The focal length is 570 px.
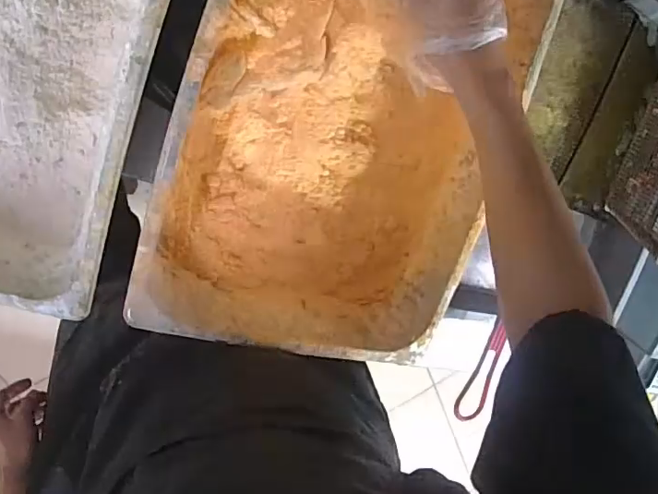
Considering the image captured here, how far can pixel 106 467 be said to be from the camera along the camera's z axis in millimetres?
427

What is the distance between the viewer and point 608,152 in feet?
2.713

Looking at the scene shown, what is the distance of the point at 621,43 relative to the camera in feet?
2.419

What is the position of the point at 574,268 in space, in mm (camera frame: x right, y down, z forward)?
(189, 18, 408)

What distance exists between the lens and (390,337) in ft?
2.024

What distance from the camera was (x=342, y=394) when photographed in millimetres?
530

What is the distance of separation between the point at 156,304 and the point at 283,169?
7.98 inches

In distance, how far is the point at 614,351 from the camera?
1.151ft

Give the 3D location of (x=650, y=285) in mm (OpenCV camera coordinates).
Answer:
(569, 71, 888)

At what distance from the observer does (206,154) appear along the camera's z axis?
0.574 meters

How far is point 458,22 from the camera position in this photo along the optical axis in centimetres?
41.2

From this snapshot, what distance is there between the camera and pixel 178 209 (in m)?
0.569

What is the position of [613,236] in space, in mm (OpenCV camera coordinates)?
(484, -15, 879)
